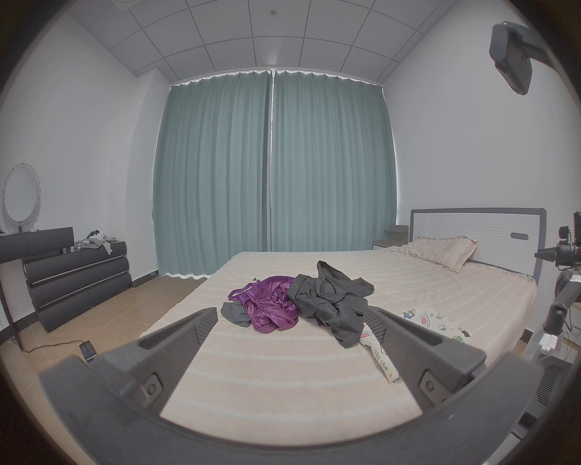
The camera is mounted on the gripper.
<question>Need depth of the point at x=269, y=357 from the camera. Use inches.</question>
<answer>13.0</answer>
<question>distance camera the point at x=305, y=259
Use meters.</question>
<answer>1.294</answer>
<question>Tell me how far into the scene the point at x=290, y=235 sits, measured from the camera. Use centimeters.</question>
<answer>184.4</answer>
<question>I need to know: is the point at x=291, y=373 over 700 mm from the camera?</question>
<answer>no</answer>
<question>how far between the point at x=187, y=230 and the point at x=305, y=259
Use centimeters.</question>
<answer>151.8</answer>
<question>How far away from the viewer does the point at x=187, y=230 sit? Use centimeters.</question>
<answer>176.4</answer>
